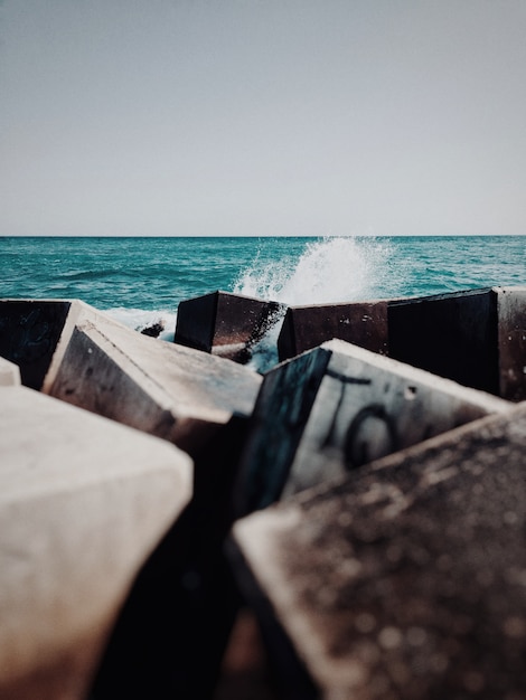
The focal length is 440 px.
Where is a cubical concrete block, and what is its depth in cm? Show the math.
Pixel: (345, 416)
Edge pixels: (244, 450), (508, 403)
Apparent size = sqrt((508 - 244)^2 + (450 - 403)^2) = 268 px
True size: about 210.0 cm
Distance from the camera = focal length * true size / apparent size = 440 * 210.0 / 268 = 344.8 cm
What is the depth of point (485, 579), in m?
2.702
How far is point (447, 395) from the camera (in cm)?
344.0
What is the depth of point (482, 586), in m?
2.690
